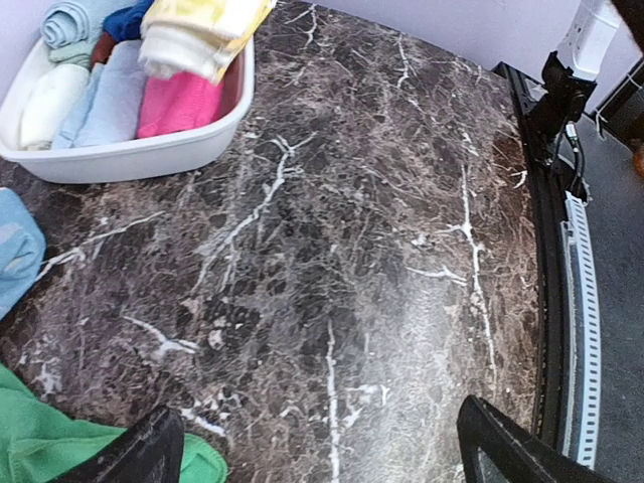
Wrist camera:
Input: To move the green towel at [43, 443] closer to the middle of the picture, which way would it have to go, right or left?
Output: right
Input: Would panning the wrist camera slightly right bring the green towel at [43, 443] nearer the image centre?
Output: no
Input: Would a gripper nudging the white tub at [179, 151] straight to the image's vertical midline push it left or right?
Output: right
